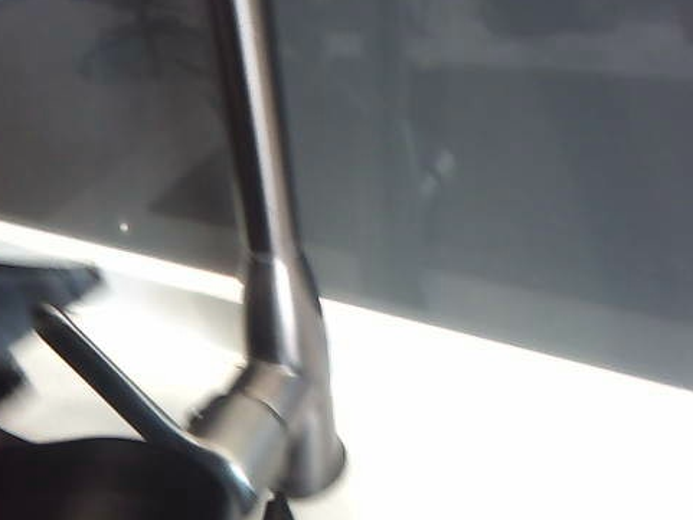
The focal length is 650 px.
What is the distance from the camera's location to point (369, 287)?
0.366m

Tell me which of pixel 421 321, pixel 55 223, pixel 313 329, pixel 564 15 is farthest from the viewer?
pixel 55 223

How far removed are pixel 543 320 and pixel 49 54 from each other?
0.304 meters

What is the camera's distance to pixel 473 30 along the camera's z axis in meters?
0.268

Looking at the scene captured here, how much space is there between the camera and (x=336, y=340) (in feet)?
1.259

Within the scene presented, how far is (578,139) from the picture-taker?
0.276m

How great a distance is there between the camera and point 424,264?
343mm

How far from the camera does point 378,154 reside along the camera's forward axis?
316mm

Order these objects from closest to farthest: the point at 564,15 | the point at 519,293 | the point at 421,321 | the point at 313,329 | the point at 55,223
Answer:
the point at 564,15 → the point at 313,329 → the point at 519,293 → the point at 421,321 → the point at 55,223

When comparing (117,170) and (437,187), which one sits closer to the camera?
(437,187)

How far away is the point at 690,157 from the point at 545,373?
0.124 metres

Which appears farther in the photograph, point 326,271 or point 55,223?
point 55,223

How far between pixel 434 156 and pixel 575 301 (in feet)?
0.320

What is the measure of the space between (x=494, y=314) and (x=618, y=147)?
0.354ft

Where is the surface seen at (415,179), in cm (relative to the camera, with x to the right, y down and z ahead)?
(3.3, -3.9, 31.6)

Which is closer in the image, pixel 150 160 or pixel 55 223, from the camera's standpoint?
pixel 150 160

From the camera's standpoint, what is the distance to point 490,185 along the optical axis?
0.995ft

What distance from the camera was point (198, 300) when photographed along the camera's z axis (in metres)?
0.399

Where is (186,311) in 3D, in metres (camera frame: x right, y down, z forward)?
(-0.102, 0.033, 0.411)

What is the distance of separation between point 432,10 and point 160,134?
0.170m

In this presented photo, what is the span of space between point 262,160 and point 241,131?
0.046ft

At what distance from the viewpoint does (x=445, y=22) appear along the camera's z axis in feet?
0.885

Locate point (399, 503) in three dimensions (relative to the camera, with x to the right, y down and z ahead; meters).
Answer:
(0.027, 0.124, 0.335)
